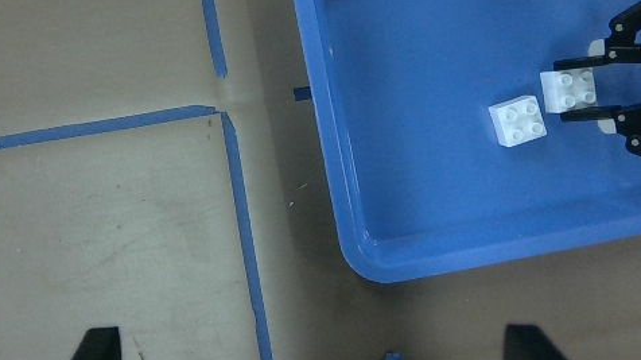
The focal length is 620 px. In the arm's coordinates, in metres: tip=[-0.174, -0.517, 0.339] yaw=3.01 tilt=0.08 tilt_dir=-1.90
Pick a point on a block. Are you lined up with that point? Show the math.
Block: pixel (516, 117)
Spot straight below the gripper: (279, 164)
Error right in the picture ~ 0.185 m
Error up in the picture ~ 0.036 m
Picture right, in the arm's axes = (cos(yaw), sin(yaw)) = (cos(3.01), sin(3.01)) = (-0.991, 0.131)
Picture up, in the arm's axes = (-sin(yaw), cos(yaw)) = (-0.131, -0.991)
Move = error right * picture right + error up * picture up = 0.185 * (-0.991, 0.131) + 0.036 * (-0.131, -0.991) = (-0.188, -0.011) m
Goal = tip + move = (-0.174, -0.517) + (-0.188, -0.011) = (-0.362, -0.528) m
Length of the move = sqrt((-0.188)**2 + (-0.011)**2) = 0.188 m
Lined up (within 0.02 m)? 0.188 >= 0.02, so no
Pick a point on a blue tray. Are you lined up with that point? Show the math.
Blue tray: pixel (432, 20)
Spot straight below the gripper: (279, 164)
Error right in the picture ~ 0.125 m
Error up in the picture ~ 0.114 m
Picture right, in the arm's axes = (cos(yaw), sin(yaw)) = (cos(3.01), sin(3.01)) = (-0.991, 0.131)
Picture up, in the arm's axes = (-sin(yaw), cos(yaw)) = (-0.131, -0.991)
Move = error right * picture right + error up * picture up = 0.125 * (-0.991, 0.131) + 0.114 * (-0.131, -0.991) = (-0.139, -0.097) m
Goal = tip + move = (-0.174, -0.517) + (-0.139, -0.097) = (-0.313, -0.614) m
Length of the move = sqrt((-0.139)**2 + (-0.097)**2) = 0.169 m
Lined up (within 0.02 m)? 0.169 >= 0.02, so no
